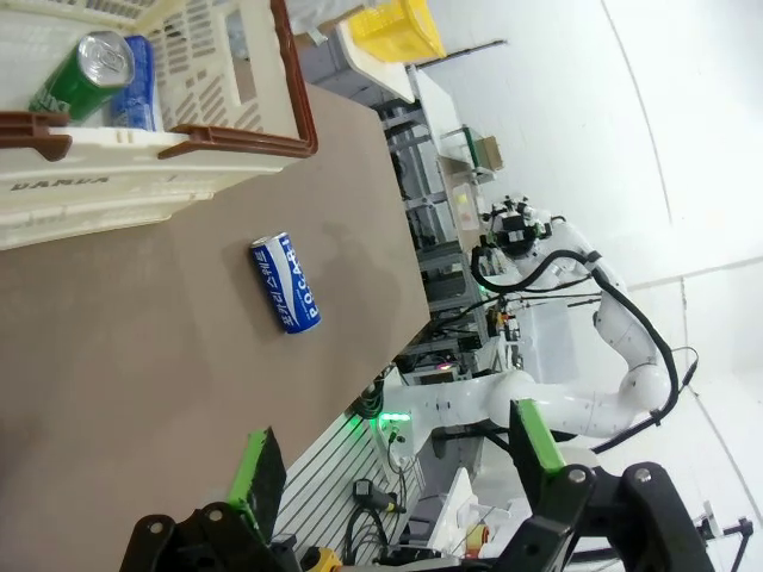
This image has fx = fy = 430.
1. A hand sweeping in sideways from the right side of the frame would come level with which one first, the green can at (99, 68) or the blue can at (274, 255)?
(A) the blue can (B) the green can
A
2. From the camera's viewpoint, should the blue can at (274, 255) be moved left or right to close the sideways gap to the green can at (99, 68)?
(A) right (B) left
B
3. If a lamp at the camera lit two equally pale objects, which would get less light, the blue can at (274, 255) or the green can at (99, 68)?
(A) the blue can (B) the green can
A
